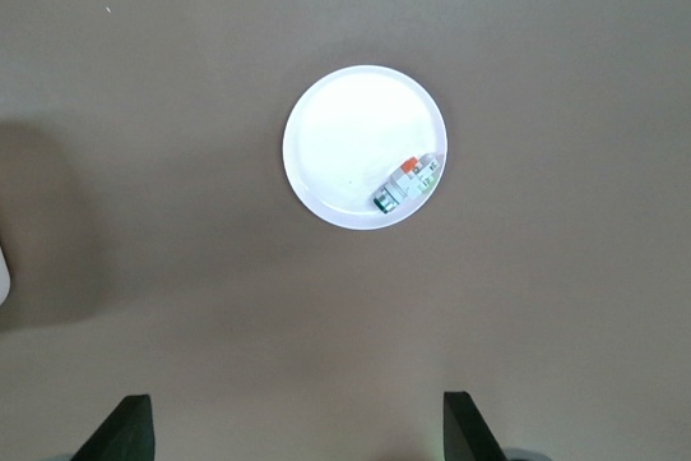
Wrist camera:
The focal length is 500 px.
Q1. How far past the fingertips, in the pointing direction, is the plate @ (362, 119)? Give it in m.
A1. Roughly 0.410 meters.

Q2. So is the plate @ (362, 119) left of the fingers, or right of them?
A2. Right.

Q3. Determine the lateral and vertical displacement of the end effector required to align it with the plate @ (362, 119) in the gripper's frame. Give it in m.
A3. Right 0.051 meters and up 0.130 meters.

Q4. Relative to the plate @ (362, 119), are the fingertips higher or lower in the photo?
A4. Lower.

